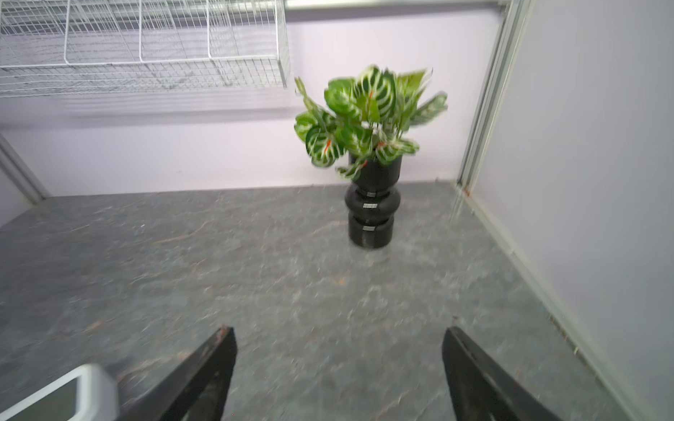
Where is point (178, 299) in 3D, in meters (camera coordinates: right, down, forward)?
(-0.269, 0.141, 0.415)

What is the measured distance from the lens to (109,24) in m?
0.477

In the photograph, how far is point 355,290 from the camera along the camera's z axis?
0.421m

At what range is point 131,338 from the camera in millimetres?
366

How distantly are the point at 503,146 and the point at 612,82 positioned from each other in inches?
8.09

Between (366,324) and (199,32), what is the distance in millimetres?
607

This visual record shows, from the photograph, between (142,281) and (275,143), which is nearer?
(142,281)

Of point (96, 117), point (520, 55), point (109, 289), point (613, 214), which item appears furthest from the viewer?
point (96, 117)

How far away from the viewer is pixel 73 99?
556 millimetres

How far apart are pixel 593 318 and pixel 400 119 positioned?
0.381 m

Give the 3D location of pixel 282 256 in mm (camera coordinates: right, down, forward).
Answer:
(-108, 84, 489)

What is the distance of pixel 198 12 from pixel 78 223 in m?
0.544

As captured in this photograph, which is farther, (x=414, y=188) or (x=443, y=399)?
(x=414, y=188)

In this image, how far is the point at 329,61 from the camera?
522 millimetres

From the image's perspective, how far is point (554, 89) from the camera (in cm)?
41.4

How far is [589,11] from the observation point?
13.91 inches

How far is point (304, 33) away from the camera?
0.495 metres

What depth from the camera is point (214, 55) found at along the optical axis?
50.4 cm

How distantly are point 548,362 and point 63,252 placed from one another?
885 mm

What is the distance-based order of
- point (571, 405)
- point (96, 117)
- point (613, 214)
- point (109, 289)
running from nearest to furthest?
1. point (571, 405)
2. point (613, 214)
3. point (109, 289)
4. point (96, 117)

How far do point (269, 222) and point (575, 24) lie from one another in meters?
0.642

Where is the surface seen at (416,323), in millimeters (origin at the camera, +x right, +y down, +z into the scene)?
(121, 159, 371)

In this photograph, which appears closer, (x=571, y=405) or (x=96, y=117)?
(x=571, y=405)
